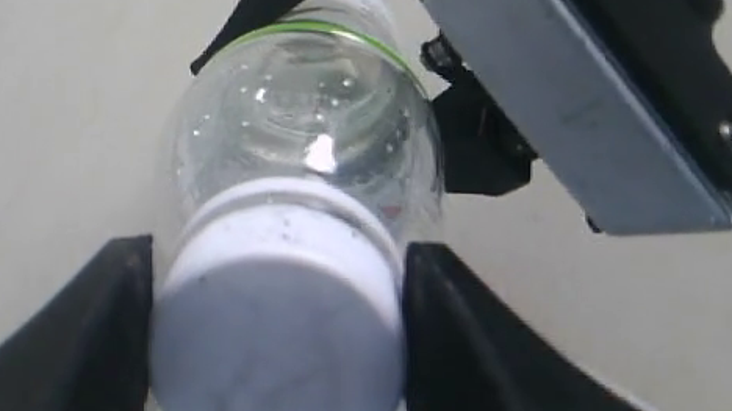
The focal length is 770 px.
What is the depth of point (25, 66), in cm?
35.5
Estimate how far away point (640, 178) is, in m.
0.145
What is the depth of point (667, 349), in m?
0.308
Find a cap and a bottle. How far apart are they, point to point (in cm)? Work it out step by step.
Cap: at (316, 366), depth ≈ 8.1 cm
Bottle: at (285, 268), depth ≈ 10.0 cm
Gap across the image ≈ 0.7 cm
Depth gap = 10.0 - 8.1 = 1.9 cm
Distance = sqrt(gap across the image^2 + depth gap^2) = sqrt(0.7^2 + 1.9^2) = 2.0 cm
